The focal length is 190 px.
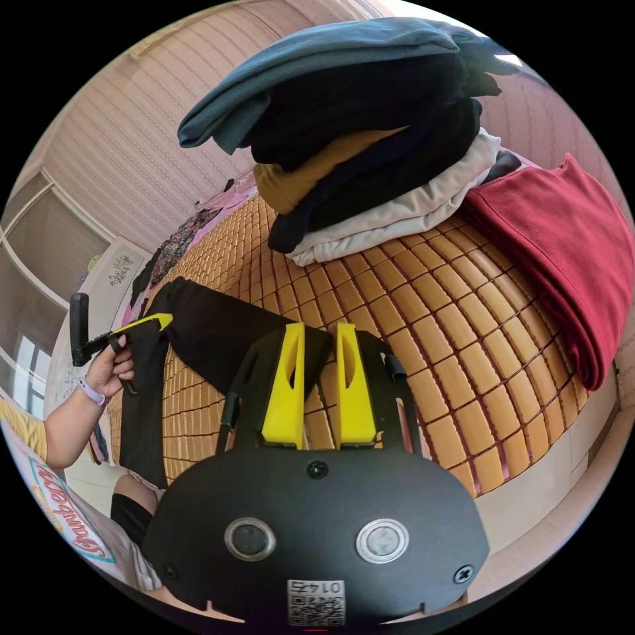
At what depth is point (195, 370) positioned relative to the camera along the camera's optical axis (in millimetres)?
230

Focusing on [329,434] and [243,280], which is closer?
[329,434]

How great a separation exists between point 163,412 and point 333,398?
12.62 inches

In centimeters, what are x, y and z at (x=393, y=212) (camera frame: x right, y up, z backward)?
(7.2, 10.8, -15.2)

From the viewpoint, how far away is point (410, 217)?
15.3cm

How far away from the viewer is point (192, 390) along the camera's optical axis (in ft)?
0.728

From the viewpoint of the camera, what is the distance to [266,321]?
0.203 m

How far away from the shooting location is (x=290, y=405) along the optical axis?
6.8cm

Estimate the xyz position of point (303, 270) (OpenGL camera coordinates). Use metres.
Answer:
(-0.019, 0.063, -0.214)

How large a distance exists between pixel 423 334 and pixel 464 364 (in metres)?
0.037

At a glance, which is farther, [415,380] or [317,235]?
[317,235]

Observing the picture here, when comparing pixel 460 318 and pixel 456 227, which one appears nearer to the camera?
pixel 460 318

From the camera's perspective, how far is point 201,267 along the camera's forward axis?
16.21 inches

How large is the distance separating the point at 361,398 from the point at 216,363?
0.206 metres

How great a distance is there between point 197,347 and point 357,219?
27.5 centimetres

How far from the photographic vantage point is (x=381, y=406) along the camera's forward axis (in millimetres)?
66

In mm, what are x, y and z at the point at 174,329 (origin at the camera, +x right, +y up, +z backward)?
(-297, -9, -317)

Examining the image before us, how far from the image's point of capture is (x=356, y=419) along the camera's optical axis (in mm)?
62

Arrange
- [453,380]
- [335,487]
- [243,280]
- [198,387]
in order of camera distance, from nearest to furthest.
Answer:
[335,487] → [453,380] → [198,387] → [243,280]

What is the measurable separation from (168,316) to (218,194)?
1.193 m

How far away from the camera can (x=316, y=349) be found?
0.155m

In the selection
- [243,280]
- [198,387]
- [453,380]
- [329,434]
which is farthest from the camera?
[243,280]

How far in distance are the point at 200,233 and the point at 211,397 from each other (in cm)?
72.6
